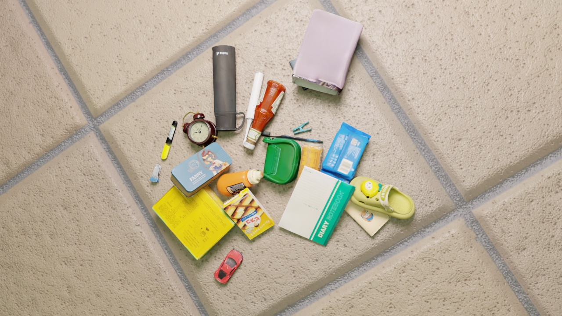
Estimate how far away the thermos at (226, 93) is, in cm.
117.9
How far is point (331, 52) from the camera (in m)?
1.05
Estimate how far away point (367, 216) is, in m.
1.12
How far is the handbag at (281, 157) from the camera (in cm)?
114.8
